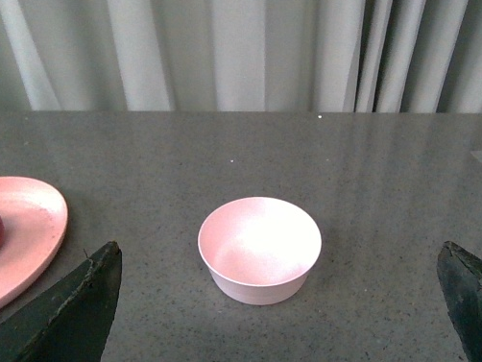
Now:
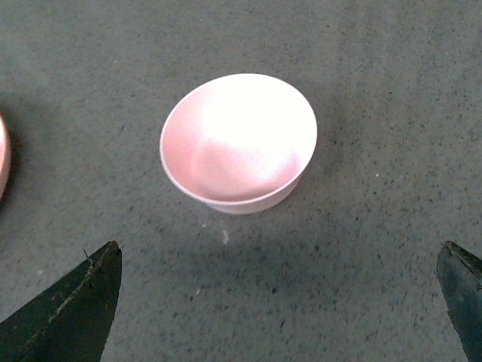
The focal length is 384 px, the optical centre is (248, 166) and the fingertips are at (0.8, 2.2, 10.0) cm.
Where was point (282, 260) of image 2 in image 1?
[285, 347]
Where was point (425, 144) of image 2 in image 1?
[404, 271]
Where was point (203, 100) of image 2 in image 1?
[235, 210]
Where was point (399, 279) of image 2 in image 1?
out of view
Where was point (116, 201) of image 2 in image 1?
[146, 282]
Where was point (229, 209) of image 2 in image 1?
[246, 296]
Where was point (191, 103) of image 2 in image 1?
[226, 211]
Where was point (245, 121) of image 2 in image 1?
[263, 234]
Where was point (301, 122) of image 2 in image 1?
[308, 238]
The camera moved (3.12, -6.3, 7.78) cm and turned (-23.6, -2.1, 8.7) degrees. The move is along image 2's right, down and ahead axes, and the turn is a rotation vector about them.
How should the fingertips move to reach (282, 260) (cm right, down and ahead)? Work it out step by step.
Same point in image 1: (285, 347)
Lens distortion: small
Without the rotation = (285, 347) rotated by (23.6, 2.1, -8.7) degrees = (308, 170)
Parallax in y = 170 - 260 = -90 px
Pixels from centre = 170 - 166 = 4 px
Depth = (focal length * move down - pixels from centre * move ahead) / parallax = (384 * (-6.3) - 4 * 7.78) / (-90) = (-2419.2 - 31.12) / (-90) = -2450.32 / (-90) = 27.2 cm
Right of the camera = (x - centre x) * depth / focal length = (282 - 248) * 27.2 / 384 = 2.4 cm
Down from the camera = (y - centre y) * depth / focal length = (260 - 166) * 27.2 / 384 = 6.7 cm
Offset = (right, down, depth) - fingertips = (2.4, 6.7, 27.2) - (0.8, 2.2, 10.0) = (1.6, 4.5, 17.2) cm
If I closed now, would that point be between the fingertips? no
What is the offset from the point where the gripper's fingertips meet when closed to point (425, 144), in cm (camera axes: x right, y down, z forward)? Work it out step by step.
Same point in image 1: (404, 271)
Lens distortion: small
Without the rotation = (404, 271) rotated by (23.6, 2.1, -8.7) degrees = (421, 85)
Parallax in y = 85 - 144 = -59 px
Pixels from centre = 85 - 166 = -81 px
Depth = (focal length * move down - pixels from centre * move ahead) / parallax = (384 * (-6.3) - (-81) * 7.78) / (-59) = (-2419.2 - (-630.18)) / (-59) = -1789.02 / (-59) = 30.3 cm
Right of the camera = (x - centre x) * depth / focal length = (425 - 248) * 30.3 / 384 = 14.0 cm
Down from the camera = (y - centre y) * depth / focal length = (144 - 166) * 30.3 / 384 = -1.7 cm
Offset = (right, down, depth) - fingertips = (14.0, -1.7, 30.3) - (0.8, 2.2, 10.0) = (13.2, -3.9, 20.3) cm
If I closed now, would that point be between the fingertips? no
